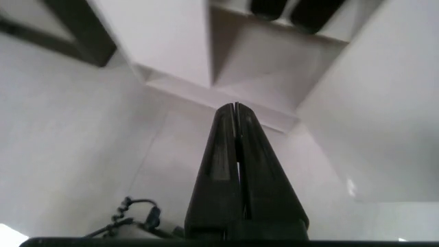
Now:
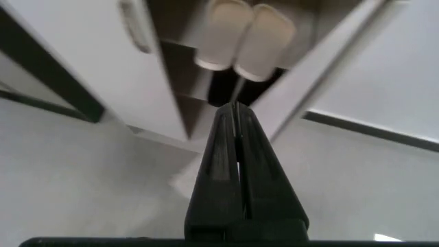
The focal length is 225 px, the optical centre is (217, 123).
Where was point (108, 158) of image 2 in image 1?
[112, 107]
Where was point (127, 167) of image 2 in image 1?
[132, 120]
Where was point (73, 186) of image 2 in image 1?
[68, 135]
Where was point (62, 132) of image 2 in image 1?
[64, 75]
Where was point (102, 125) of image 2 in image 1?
[110, 70]
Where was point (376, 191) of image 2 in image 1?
out of view
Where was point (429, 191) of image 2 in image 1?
out of view
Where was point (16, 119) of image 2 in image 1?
[15, 56]
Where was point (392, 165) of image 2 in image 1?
out of view
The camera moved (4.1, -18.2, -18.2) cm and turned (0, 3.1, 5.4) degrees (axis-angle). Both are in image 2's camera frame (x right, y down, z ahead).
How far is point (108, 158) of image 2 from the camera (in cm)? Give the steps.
Same point in image 1: (112, 107)
Lens distortion: small
Corrected for the turn = (112, 107) rotated by (0, -3.1, -5.4) degrees = (96, 117)
Disparity in y = 117 - 158 = -41 px
Pixels from centre = 117 - 123 = -6 px
Depth = (focal length * move down - pixels from centre * move ahead) / disparity = (225 * (-18.2) - (-6) * (-18.2)) / (-41) = (-4095 - 109.2) / (-41) = -4204.2 / (-41) = 102.5 cm
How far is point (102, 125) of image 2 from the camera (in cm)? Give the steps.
Same point in image 1: (110, 70)
Lens distortion: small
Corrected for the turn = (110, 70) rotated by (0, -3.1, -5.4) degrees = (90, 80)
Disparity in y = 80 - 125 = -45 px
Pixels from centre = 80 - 123 = -43 px
Depth = (focal length * move down - pixels from centre * move ahead) / disparity = (225 * (-18.2) - (-43) * (-18.2)) / (-45) = (-4095 - 782.6) / (-45) = -4877.6 / (-45) = 108.4 cm
